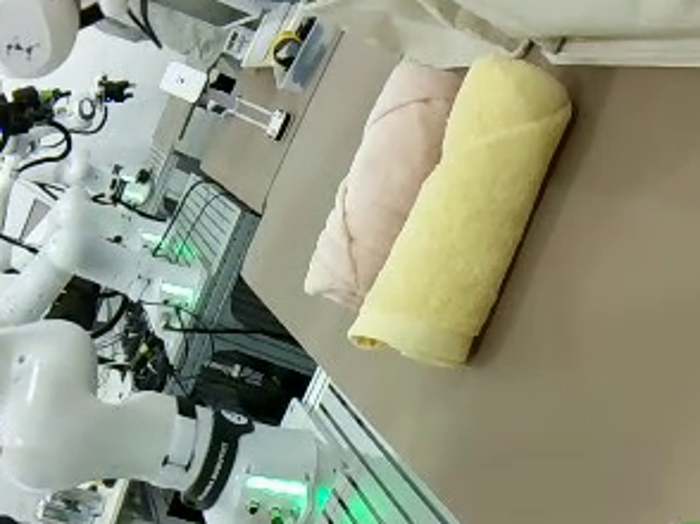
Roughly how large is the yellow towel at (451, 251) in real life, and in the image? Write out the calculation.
Actual size ≈ 21.2 cm
Opposite edges: (404, 356), (537, 66)
Apparent size = √((537 − 404)² + (356 − 66)²) = 319 px
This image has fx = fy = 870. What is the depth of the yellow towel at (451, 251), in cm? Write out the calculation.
Distance from the camera = focal length × actual size / apparent size = 870 × 21.2 / 319 = 57.8 cm
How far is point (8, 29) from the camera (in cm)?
65.9
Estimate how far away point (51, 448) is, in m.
0.89
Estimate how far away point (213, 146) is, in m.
2.82
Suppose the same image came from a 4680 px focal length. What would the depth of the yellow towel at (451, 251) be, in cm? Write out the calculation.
Distance from the camera = focal length × actual size / apparent size = 4680 × 21.2 / 319 = 311.0 cm
